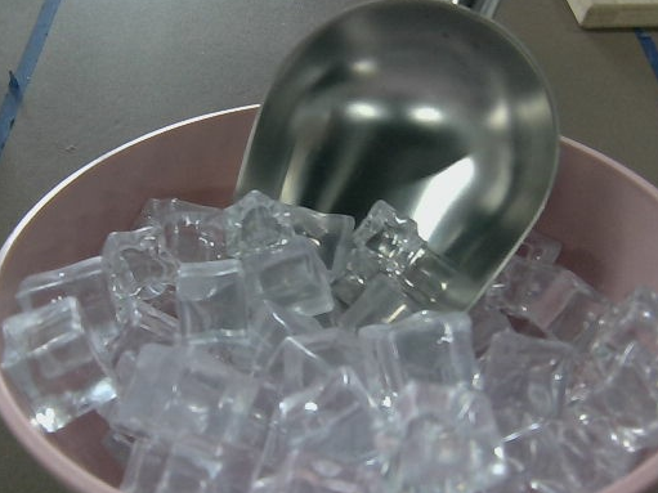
- Guess how far the ice at (52, 364) is from the lens. I need it in centimeters. Leave out the unit.
= 16.9
- The ice at (52, 364) — real length? I need it in centimeters. Leave out the unit.
= 3.4
